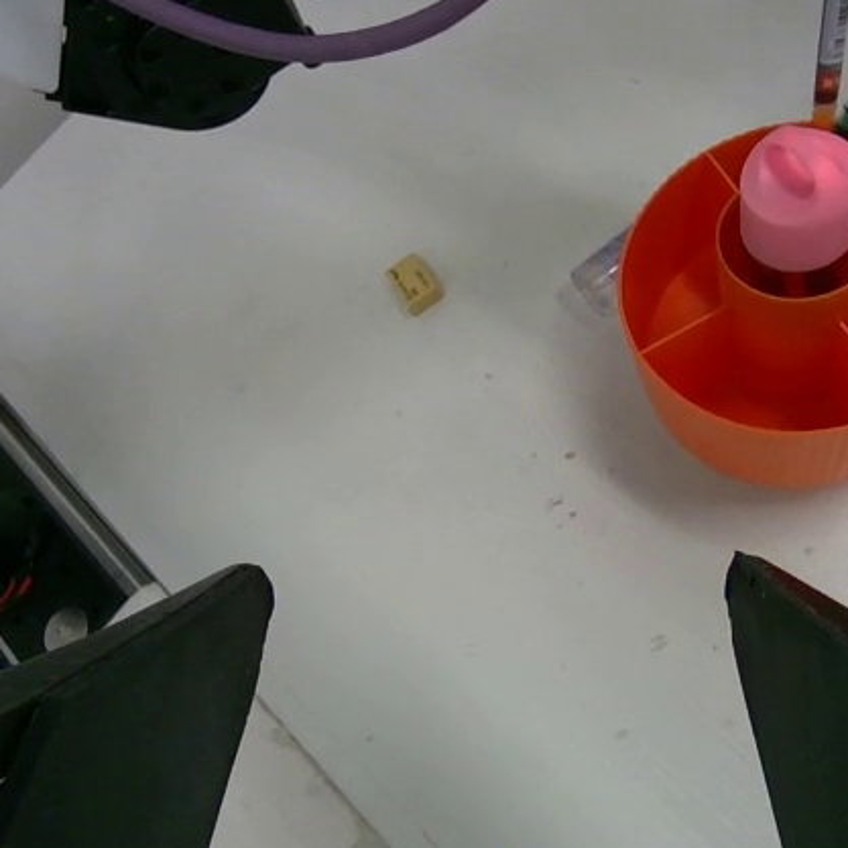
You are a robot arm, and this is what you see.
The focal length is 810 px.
### Looking at this frame, how far are the fingertips from the round orange organiser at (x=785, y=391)?
1: 547 millimeters
2: 118 millimeters
3: 55 millimeters
4: 254 millimeters
4

### Looking at this frame, how far are the fingertips from the small yellow eraser?
1: 363 millimeters
2: 242 millimeters
1

